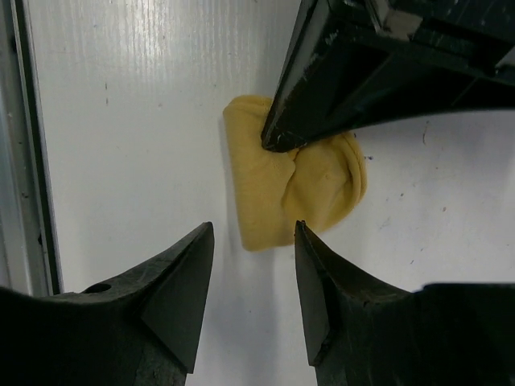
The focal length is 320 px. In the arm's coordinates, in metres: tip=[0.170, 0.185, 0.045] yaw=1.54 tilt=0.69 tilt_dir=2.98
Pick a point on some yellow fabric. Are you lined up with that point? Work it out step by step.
Yellow fabric: pixel (314, 184)
Going straight down, the gripper lands at: (250, 216)
Error right in the image ≈ 0.036 m
Error up in the image ≈ 0.017 m
Image right, in the arm's axes = (cos(yaw), sin(yaw)) = (cos(1.54), sin(1.54)) = (0.031, 1.000)
Image up, in the arm's axes = (-sin(yaw), cos(yaw)) = (-1.000, 0.031)
Move = error right × image right + error up × image up = 0.036 × (0.031, 1.000) + 0.017 × (-1.000, 0.031) = (-0.016, 0.037) m
Goal = tip + move = (0.170, 0.185) + (-0.016, 0.037) = (0.154, 0.222) m
Distance to move = √((-0.016)² + 0.037²) = 0.040 m
Lined up (within 0.02 m)? 0.040 ≥ 0.02, so no
